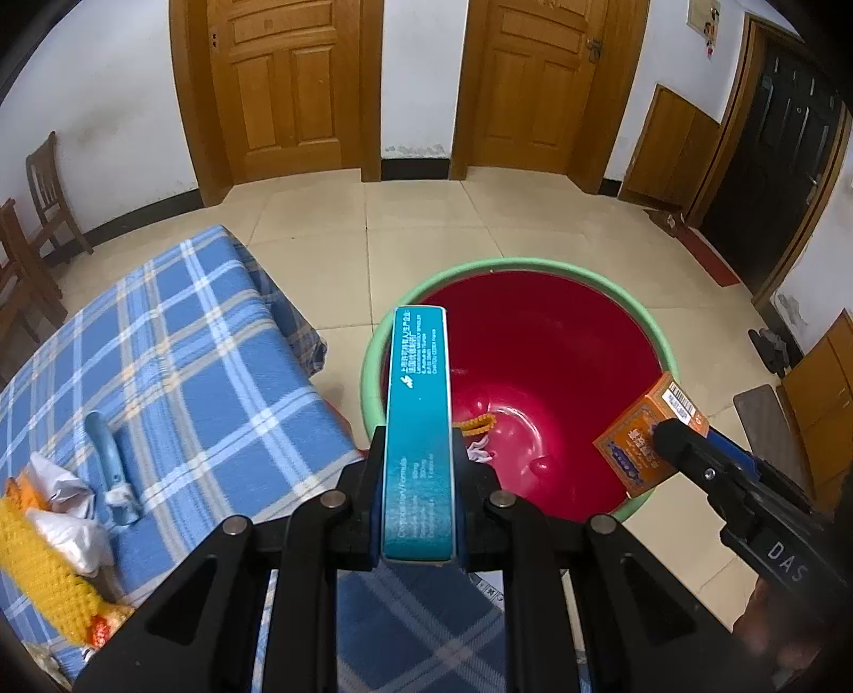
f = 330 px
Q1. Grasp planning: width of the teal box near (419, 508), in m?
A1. I'd put it at 0.018 m.

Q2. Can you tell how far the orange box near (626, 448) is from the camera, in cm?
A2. I'd say 14.3 cm.

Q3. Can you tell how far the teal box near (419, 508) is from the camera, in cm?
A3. Approximately 7.7 cm.

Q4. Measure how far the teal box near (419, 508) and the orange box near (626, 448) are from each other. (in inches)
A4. ~5.0 in

